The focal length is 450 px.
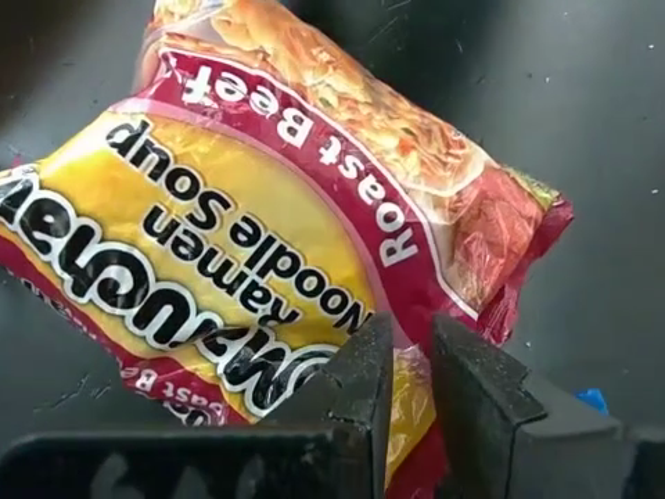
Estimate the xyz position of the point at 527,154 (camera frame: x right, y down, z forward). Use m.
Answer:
(0.067, -0.033, 0.150)

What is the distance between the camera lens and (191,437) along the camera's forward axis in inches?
1.41

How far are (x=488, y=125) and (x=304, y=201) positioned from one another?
0.09m

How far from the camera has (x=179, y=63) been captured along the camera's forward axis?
10.7cm

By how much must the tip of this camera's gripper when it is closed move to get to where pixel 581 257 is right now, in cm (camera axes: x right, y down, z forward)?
(5.8, -1.8, 2.5)

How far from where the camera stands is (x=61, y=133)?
0.17m

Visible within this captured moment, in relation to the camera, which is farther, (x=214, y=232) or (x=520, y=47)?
(x=520, y=47)

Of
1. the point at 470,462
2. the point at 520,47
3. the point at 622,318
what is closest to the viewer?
the point at 470,462

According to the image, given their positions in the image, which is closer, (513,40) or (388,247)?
(388,247)

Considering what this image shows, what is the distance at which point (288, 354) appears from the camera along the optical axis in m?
0.10

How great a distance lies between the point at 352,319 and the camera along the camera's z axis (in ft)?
0.33

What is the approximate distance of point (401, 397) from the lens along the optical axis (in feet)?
0.32

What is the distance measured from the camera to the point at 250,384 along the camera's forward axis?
9.9cm

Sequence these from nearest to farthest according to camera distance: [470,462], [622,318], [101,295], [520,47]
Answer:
[470,462]
[101,295]
[622,318]
[520,47]

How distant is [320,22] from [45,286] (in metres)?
0.14

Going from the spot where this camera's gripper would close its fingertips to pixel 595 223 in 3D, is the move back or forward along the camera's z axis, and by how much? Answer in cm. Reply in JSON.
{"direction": "forward", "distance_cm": 2.9}

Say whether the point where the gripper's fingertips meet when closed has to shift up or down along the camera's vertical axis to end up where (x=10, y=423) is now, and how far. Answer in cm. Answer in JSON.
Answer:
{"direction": "down", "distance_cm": 2.8}

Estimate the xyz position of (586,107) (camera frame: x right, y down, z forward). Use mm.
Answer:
(92, -52, 155)

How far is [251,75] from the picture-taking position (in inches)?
4.23

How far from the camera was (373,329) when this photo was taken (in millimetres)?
94

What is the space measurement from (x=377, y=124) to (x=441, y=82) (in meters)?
0.07

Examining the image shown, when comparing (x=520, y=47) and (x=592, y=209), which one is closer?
(x=592, y=209)

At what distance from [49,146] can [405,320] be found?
14.7 centimetres

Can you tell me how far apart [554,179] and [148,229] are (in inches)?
4.88

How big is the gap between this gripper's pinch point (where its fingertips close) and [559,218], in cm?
4.8

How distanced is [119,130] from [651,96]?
0.17 metres

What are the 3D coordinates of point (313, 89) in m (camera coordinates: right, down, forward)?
(-0.004, -0.038, 0.109)
